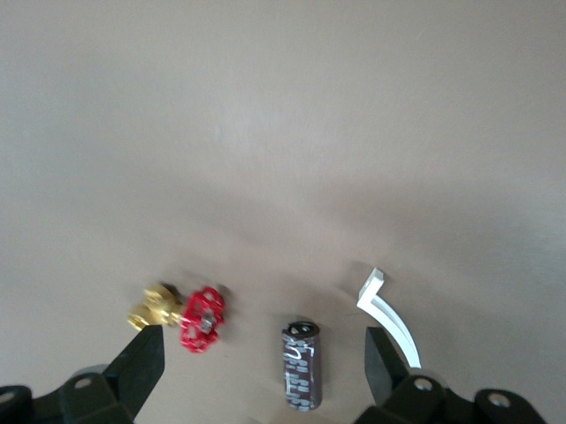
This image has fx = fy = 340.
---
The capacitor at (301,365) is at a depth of 10.2 in.
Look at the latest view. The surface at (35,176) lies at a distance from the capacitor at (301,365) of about 11.9 in.
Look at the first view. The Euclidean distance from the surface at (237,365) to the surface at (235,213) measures 5.4 in.
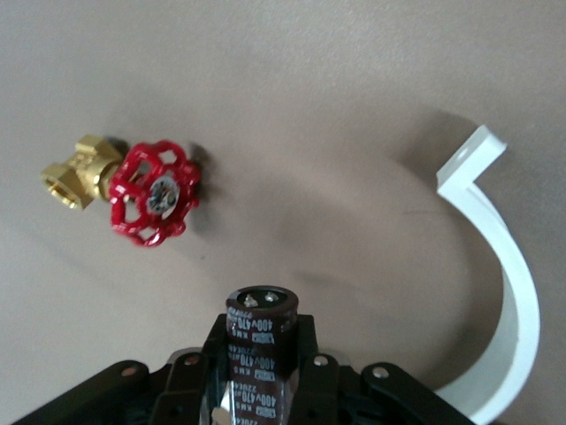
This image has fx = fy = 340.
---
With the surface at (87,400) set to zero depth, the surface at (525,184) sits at 1.5 in.
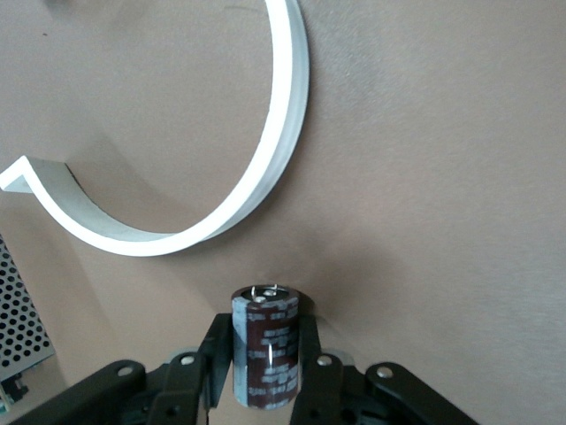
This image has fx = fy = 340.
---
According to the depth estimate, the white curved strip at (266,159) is 5.3 in from the camera.
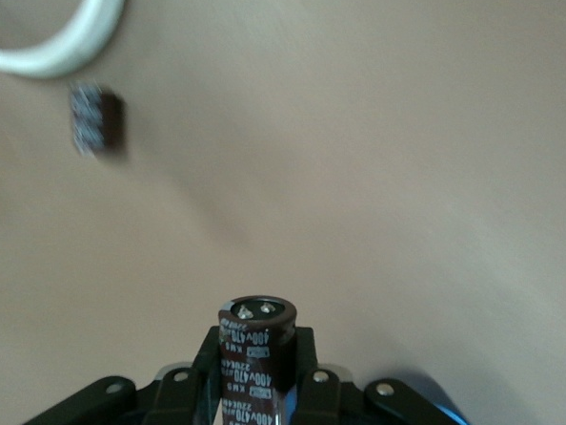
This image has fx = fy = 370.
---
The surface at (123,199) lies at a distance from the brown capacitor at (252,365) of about 9.0 in.
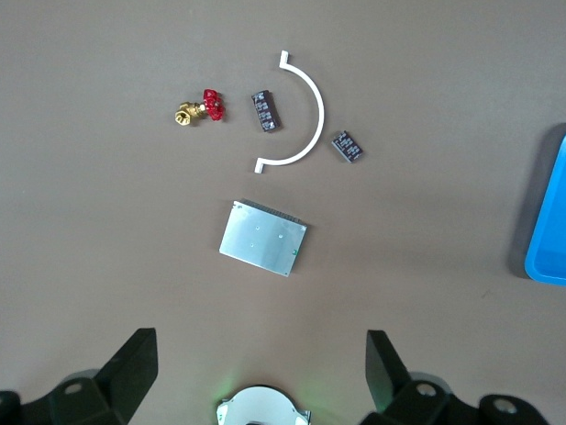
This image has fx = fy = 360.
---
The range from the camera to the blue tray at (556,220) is 23.3 in.
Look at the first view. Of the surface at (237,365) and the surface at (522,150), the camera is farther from the surface at (237,365).
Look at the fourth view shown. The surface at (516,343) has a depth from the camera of 11.3 in.
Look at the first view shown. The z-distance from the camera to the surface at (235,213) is 11.2 in.
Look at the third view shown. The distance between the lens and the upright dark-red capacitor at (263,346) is 5.5 in.
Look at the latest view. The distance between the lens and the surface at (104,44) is 23.7 in.
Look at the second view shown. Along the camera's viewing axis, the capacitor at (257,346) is 5.0 in out.
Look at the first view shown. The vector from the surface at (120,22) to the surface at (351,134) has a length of 8.5 in.
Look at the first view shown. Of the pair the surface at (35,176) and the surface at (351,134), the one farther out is the surface at (35,176).
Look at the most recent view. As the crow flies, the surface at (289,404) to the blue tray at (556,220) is 23.4 in.
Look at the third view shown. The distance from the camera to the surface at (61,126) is 7.7 in.
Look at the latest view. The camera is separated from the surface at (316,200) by 24.6 in.
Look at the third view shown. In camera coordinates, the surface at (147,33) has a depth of 6.7 in.
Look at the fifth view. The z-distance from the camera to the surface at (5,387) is 30.9 in.
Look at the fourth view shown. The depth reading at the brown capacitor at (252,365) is 5.0 in.
